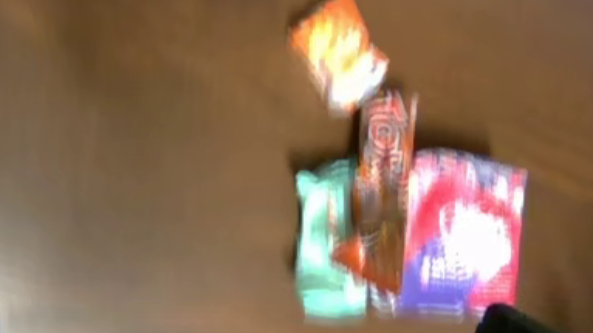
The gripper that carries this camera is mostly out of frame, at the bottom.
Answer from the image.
Test item: indicate whether the small orange packet located at [330, 37] is located left or right of the gripper.
Right

What's the camera's distance to the small orange packet located at [330, 37]? No need to be exact.
Around 15 inches

